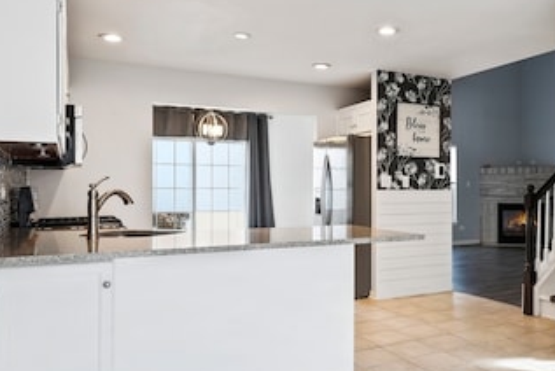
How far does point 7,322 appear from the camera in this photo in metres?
2.69

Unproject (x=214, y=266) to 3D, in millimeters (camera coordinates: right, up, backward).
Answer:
(-311, -432, -3021)

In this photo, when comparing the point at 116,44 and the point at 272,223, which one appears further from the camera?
the point at 272,223

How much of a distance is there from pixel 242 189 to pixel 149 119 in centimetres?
132

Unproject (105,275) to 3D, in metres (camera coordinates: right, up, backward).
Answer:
(-0.79, -0.43, -2.81)

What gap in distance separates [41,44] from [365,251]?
404 centimetres

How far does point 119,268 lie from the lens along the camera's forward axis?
2.86m

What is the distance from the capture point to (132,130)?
5.97 metres

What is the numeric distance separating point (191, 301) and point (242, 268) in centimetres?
31

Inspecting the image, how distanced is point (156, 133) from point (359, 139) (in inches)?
86.7

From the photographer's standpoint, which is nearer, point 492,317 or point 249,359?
point 249,359

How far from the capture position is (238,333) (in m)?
3.08

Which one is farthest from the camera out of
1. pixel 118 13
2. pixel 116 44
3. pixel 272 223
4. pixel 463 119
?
pixel 463 119

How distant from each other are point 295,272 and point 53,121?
1440 millimetres

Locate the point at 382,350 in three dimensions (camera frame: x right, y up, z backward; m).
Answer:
(0.79, -1.23, -3.98)

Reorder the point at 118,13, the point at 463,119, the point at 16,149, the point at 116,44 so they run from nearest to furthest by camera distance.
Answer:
the point at 16,149 < the point at 118,13 < the point at 116,44 < the point at 463,119

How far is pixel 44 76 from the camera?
8.77ft

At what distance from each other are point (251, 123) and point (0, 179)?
9.95 feet

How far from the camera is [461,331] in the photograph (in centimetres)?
437

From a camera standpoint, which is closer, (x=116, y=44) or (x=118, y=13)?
(x=118, y=13)

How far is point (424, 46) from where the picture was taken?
4821mm

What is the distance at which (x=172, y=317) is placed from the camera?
295cm

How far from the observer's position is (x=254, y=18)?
4257 mm
